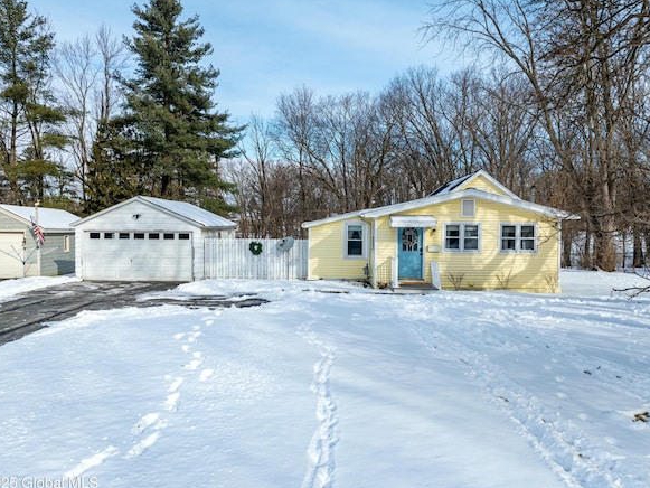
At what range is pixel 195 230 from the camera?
640 inches

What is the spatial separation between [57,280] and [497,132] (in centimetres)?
2654

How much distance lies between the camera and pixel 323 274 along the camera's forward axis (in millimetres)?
15814

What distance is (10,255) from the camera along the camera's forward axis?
58.2ft

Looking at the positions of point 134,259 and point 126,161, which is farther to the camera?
point 126,161

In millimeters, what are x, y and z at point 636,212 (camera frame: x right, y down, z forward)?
(3473, -357, 4669)

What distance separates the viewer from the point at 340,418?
4.11m

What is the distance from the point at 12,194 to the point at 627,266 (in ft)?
115

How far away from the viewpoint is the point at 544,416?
13.4 feet

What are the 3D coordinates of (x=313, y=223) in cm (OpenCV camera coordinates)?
(-40, -76, 1544)

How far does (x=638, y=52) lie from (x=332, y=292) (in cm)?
932

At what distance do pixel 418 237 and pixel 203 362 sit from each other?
10.2m

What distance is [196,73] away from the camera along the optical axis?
25.3m

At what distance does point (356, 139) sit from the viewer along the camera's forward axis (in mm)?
31039

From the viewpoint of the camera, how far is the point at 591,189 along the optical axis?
1590 cm

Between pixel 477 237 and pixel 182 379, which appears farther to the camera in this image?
pixel 477 237

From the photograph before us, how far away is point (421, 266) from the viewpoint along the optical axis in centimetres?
1467

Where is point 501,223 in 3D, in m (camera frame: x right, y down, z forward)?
(6.03, -0.71, 14.31)

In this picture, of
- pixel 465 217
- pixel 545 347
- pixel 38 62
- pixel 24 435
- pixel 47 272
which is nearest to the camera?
pixel 24 435

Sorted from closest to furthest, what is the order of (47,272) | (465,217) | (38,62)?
(465,217), (47,272), (38,62)

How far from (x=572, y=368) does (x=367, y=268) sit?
10.1m

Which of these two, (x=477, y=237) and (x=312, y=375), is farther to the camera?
(x=477, y=237)

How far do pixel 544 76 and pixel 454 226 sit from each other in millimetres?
7372
